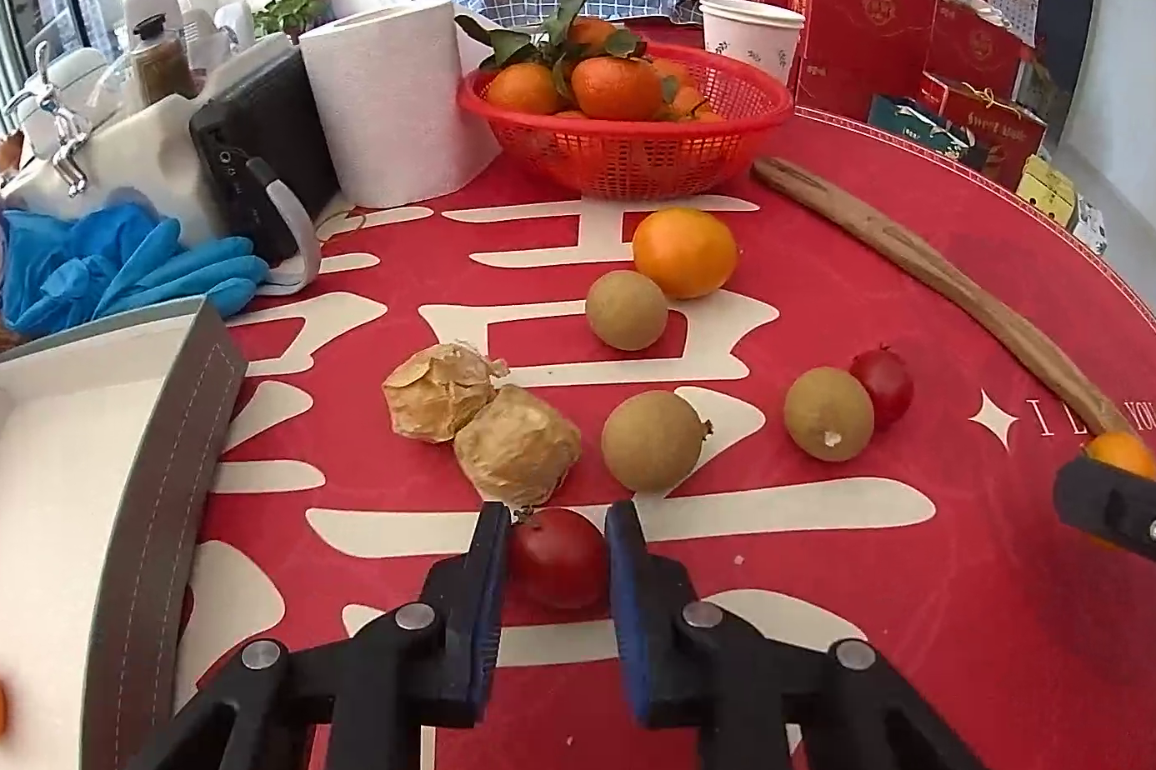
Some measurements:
The straight-line distance between the red basket at column 627, row 160 and the red tablecloth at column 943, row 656 is 209 millimetres.
The physical width of the brown round fruit comes out to 26 millimetres.
Of the red basket and the red tablecloth, the one sitting further away is the red basket.
The z-distance from the camera to the brown round fruit is 121 millimetres.
